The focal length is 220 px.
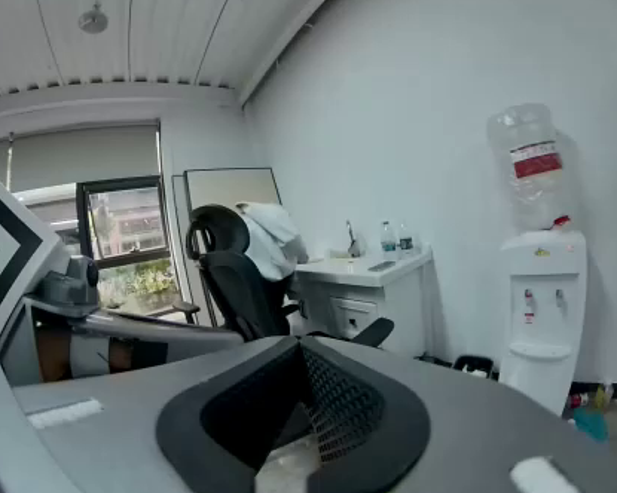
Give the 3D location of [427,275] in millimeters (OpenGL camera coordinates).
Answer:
(639, -165, -1142)

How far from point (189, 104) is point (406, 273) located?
8.447ft

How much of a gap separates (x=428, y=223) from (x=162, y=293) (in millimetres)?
2470

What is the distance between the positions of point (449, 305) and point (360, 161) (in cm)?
97.8

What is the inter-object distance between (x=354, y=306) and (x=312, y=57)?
1.80 m

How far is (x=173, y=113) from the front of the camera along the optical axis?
187.0 centimetres

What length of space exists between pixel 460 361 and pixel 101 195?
10.454 ft

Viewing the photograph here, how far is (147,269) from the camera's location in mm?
2054

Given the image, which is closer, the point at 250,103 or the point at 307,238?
the point at 307,238

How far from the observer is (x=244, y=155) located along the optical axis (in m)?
2.26

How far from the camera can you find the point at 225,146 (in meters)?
2.15

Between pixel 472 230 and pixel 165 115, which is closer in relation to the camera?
pixel 472 230

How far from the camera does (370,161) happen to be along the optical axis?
1266mm

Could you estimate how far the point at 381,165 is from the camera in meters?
1.22

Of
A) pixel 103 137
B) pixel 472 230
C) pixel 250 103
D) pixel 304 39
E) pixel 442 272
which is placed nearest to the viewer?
pixel 472 230

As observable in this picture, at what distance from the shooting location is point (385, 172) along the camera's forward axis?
1.21 metres

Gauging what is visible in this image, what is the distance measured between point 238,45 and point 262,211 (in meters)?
1.87

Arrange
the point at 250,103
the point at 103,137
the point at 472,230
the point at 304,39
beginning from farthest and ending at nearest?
1. the point at 250,103
2. the point at 103,137
3. the point at 304,39
4. the point at 472,230

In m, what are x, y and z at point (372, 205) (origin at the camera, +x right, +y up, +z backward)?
(0.395, 0.247, -1.338)

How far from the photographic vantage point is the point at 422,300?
3.807ft

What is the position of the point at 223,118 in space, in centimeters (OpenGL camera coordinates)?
(-94.3, 141.5, -214.9)

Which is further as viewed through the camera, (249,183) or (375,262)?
(249,183)

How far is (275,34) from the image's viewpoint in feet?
4.92
